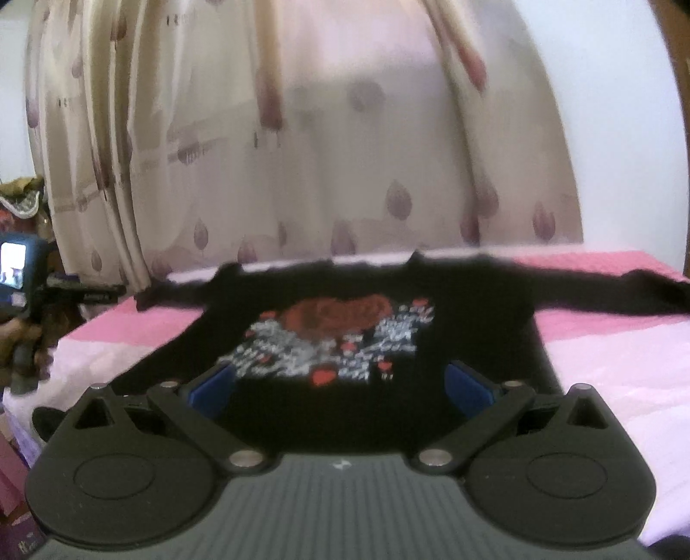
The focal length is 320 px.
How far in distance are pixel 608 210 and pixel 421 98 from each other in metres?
0.468

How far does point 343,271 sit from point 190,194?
19.40 inches

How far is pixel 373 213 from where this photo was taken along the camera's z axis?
25.73 inches

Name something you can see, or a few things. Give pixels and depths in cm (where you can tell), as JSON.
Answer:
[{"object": "small lit screen", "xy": [17, 267]}, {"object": "bed", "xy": [604, 344], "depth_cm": 23.8}, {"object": "black sweater", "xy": [327, 310], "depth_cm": 41.9}]

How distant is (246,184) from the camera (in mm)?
693

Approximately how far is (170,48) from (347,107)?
539 millimetres

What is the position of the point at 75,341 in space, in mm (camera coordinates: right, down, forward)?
(-531, 105, 457)

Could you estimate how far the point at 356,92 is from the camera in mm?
558

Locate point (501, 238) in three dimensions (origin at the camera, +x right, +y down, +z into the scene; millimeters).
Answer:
(310, -99, 577)

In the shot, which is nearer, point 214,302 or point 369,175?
point 214,302

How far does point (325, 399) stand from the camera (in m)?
0.260

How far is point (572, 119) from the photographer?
0.460 metres

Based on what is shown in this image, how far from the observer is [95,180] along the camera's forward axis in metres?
0.741

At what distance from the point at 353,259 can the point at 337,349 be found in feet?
1.252

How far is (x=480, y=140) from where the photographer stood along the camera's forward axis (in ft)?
1.651

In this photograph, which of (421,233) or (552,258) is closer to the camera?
(552,258)

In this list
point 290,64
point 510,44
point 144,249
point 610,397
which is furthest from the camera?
point 144,249

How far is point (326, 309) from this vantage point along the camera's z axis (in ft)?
1.388
